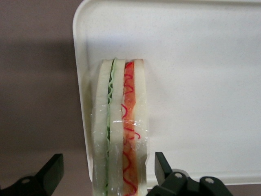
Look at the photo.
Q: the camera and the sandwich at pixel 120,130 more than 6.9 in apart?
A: No
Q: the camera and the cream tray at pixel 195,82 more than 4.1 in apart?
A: Yes
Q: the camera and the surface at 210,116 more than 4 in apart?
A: Yes
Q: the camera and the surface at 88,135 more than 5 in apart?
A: Yes
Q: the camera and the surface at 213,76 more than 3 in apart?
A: Yes
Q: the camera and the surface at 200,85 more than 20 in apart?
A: No
